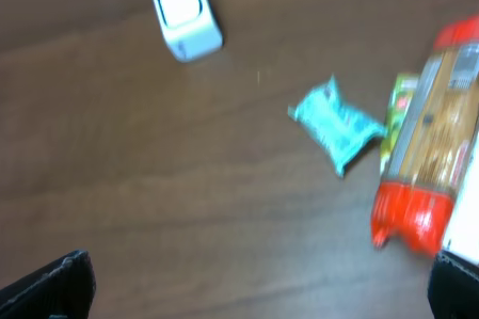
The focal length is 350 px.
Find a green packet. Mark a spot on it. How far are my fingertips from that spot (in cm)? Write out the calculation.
Where the fingertips would meet: pixel (258, 269), depth ≈ 9.5 cm
Green packet: pixel (408, 79), depth ≈ 43.6 cm
Ahead = object depth - fingertip depth = 43.6 - 9.5 = 34.1 cm
Right of the fingertips ≈ 18.8 cm
Down from the fingertips ≈ -11.5 cm
Straight-line distance = √(ahead² + right² + down²) = √(34.1² + 18.8² + (-11.5)²) = 40.6 cm
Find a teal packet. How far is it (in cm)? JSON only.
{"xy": [339, 126], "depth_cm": 45.1}
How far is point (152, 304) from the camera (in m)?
0.469
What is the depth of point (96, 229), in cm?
54.4
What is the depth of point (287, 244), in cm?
44.2
